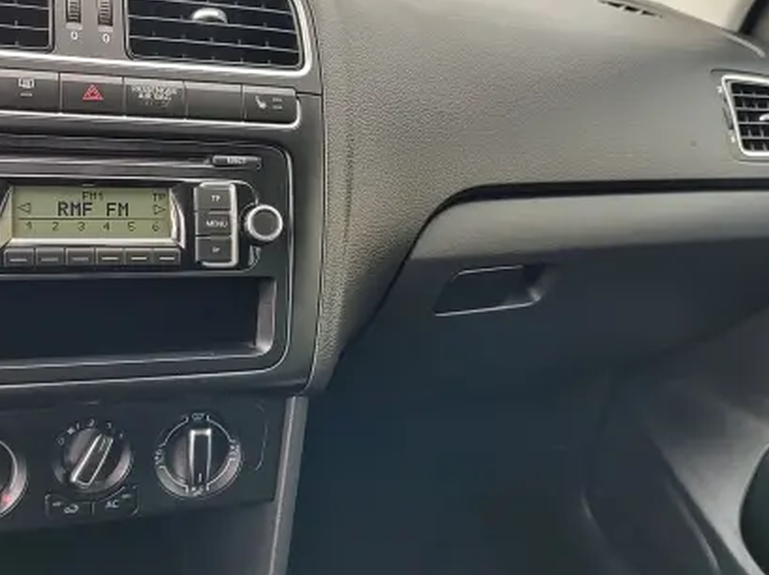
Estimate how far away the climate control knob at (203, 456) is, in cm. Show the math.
Opposite edges: (155, 457), (241, 456)
True size: about 5.2 cm
Apparent size = sqrt((241 - 155)^2 + (457 - 456)^2) = 86 px
Focal length: about 800 px
Depth = focal length * true size / apparent size = 800 * 5.2 / 86 = 48.4 cm
